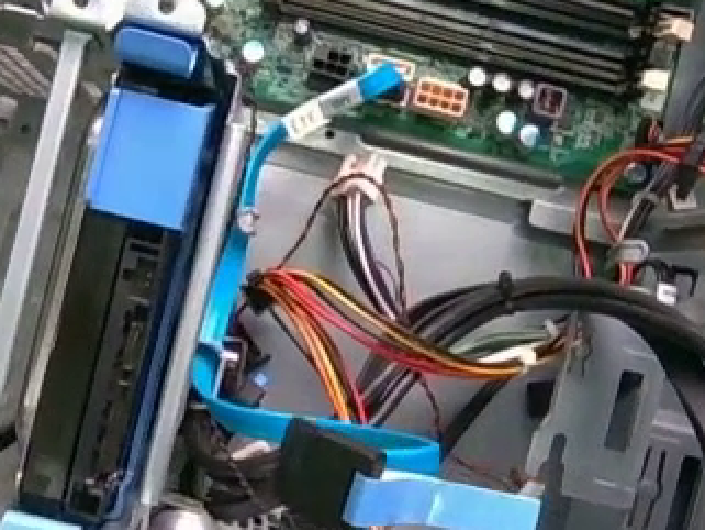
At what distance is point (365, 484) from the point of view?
0.130 m

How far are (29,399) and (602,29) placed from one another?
24.7 cm

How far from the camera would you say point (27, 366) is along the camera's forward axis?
0.613 feet

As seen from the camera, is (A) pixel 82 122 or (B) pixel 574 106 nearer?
(A) pixel 82 122

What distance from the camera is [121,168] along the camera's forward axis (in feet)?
0.591

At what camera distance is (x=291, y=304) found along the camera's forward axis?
1.045 feet

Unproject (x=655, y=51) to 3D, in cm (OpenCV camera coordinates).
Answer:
(10.5, -7.5, 32.0)

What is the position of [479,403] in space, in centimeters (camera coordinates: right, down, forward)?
(4.8, 5.4, 34.5)

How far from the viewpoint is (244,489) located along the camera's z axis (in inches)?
10.75

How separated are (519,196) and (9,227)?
198 millimetres

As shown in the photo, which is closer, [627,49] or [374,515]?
[374,515]

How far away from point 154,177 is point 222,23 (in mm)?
158

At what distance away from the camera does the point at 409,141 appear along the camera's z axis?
336 mm

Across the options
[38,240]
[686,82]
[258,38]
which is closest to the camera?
[38,240]

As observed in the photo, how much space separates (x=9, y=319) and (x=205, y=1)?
0.179m

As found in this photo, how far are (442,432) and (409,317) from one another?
2.63 inches

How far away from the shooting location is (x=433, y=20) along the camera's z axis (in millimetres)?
326

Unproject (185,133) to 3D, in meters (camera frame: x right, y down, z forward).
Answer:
(-0.036, -0.028, 0.182)

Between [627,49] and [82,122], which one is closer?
[82,122]

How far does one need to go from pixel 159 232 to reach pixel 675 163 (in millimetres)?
211

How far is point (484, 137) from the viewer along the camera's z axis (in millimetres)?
334

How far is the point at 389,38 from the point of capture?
0.325 meters

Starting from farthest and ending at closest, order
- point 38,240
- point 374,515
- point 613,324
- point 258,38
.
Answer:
point 258,38 > point 613,324 > point 38,240 > point 374,515
